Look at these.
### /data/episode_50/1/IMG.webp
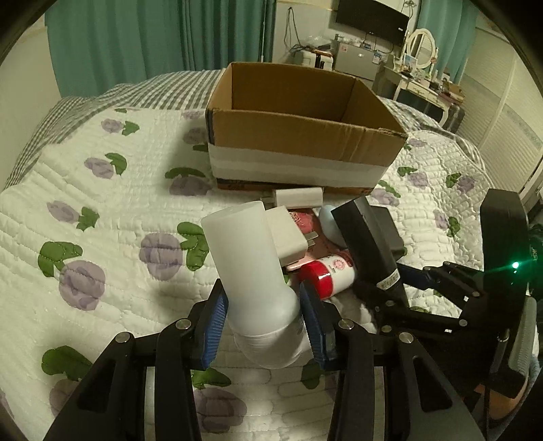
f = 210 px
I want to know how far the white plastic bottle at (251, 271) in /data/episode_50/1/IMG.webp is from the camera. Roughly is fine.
roughly 0.09 m
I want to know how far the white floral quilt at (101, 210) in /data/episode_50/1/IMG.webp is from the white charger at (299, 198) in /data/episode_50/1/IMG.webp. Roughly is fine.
roughly 0.22 m
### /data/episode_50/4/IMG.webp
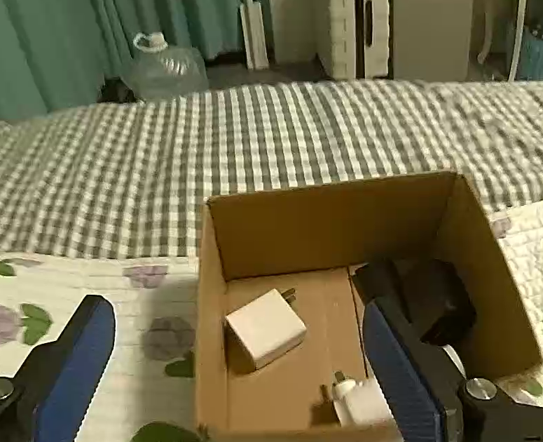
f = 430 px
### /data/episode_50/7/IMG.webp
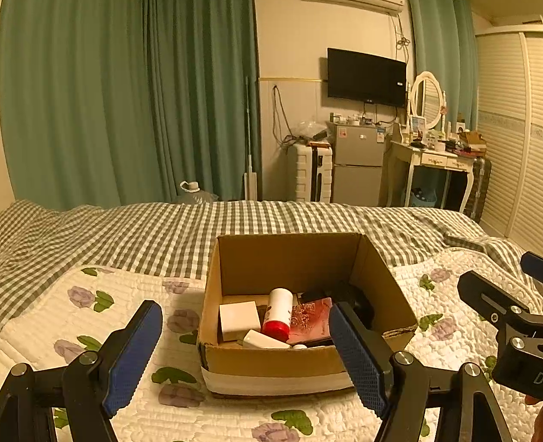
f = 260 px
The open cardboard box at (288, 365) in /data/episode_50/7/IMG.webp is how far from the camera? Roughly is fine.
roughly 0.21 m
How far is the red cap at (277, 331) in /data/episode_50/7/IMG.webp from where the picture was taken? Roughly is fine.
roughly 0.31 m
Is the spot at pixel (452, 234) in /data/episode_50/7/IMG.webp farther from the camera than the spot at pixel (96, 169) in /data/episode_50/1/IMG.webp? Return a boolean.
true
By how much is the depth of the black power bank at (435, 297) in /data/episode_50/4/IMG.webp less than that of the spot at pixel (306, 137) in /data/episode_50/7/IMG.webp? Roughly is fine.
1.49 m
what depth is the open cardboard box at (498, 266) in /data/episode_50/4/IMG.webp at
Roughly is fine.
roughly 0.29 m
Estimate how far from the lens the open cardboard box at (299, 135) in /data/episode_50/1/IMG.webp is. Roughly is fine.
roughly 0.18 m
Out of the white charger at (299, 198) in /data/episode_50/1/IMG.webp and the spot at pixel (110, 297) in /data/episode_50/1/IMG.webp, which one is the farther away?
the white charger at (299, 198) in /data/episode_50/1/IMG.webp
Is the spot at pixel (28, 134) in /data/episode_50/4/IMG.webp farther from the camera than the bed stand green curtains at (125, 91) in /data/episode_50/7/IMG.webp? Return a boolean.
false
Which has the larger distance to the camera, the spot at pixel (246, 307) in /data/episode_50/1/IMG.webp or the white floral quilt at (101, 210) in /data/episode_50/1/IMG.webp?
the white floral quilt at (101, 210) in /data/episode_50/1/IMG.webp
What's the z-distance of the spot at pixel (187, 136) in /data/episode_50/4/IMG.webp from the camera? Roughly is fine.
roughly 0.53 m
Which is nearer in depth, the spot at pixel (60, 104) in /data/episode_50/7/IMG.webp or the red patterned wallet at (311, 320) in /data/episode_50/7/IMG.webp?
the red patterned wallet at (311, 320) in /data/episode_50/7/IMG.webp
